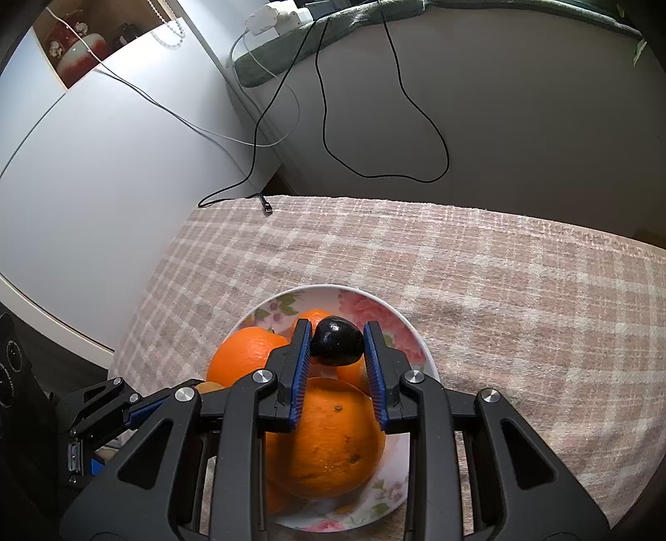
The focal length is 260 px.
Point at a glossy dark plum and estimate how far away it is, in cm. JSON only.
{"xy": [337, 346], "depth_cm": 11.0}
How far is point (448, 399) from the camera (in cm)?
6.7
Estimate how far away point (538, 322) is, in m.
0.135
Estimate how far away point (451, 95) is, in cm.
32.3
